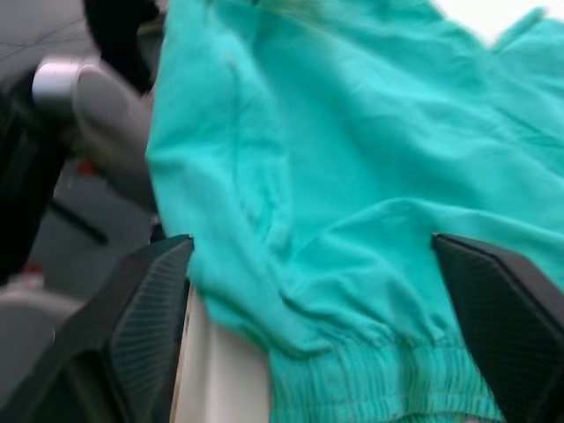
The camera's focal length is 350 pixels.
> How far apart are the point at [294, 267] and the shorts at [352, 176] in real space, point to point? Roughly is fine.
2 inches
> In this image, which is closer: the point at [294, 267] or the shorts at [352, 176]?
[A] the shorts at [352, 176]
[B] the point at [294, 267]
B
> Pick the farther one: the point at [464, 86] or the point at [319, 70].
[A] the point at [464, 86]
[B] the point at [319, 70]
A
